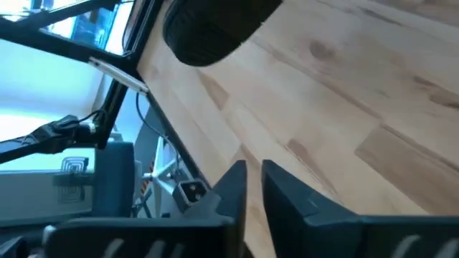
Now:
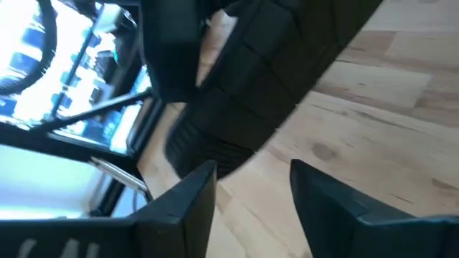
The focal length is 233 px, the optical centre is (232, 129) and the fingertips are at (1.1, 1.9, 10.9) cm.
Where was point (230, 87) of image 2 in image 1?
out of view
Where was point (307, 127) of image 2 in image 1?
[308, 25]
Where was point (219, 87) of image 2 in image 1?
out of view
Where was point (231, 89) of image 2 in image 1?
out of view
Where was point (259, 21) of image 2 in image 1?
out of view
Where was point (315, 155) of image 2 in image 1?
[311, 53]
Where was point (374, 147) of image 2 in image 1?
[371, 46]
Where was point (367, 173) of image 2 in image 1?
[358, 71]
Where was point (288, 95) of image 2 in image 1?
out of view
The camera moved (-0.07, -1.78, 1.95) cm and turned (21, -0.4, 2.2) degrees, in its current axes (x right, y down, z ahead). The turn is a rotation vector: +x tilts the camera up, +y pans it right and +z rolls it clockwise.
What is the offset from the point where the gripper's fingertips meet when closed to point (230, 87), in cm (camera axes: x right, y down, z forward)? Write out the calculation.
In image 1: out of view, so can't triangulate
Depth by eye ≈ 13.9 cm
Right of the camera = (x - centre x) * depth / focal length = (230 - 232) * 13.9 / 233 = -0.1 cm
Down from the camera = (y - centre y) * depth / focal length = (87 - 129) * 13.9 / 233 = -2.5 cm
From the fingertips = (right, down, depth) - fingertips = (-0.1, -2.5, 13.9) - (1.1, 1.9, 10.9) = (-1.2, -4.4, 3.0) cm
Would the fingertips close on that exact spot? no
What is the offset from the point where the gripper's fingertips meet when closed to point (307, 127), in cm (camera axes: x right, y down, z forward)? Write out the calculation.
In image 1: (308, 25)
Lens distortion: small
Without the rotation = (308, 25) rotated by (-21, 0.4, -2.2) degrees = (301, 114)
Disparity in y = 114 - 127 = -13 px
Pixels from centre = 114 - 129 = -15 px
Depth = (focal length * move down - pixels from centre * move ahead) / disparity = (233 * (-1.78) - (-15) * 1.95) / (-13) = (-414.74 - (-29.25)) / (-13) = -385.49 / (-13) = 29.7 cm
Right of the camera ≈ 9.6 cm
Down from the camera ≈ -0.4 cm
From the fingertips = (right, down, depth) - fingertips = (9.6, -0.4, 29.7) - (1.1, 1.9, 10.9) = (8.5, -2.3, 18.8) cm
Would the fingertips close on that exact spot? no
